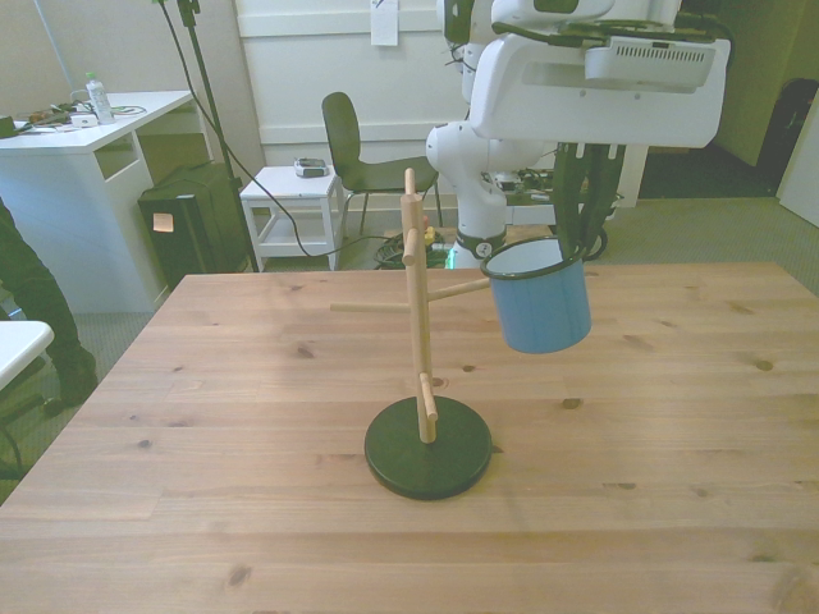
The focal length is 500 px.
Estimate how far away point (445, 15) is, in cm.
76.2
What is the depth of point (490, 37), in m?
0.785
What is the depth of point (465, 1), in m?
0.736
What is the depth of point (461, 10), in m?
0.746
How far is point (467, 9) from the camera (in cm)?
74.3
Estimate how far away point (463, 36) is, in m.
0.782
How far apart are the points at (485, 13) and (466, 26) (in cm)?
3.3
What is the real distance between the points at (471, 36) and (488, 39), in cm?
2.8
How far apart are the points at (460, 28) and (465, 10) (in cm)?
2.8
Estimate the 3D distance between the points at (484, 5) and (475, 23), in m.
0.027
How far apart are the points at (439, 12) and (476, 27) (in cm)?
6.4
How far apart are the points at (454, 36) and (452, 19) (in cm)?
3.0
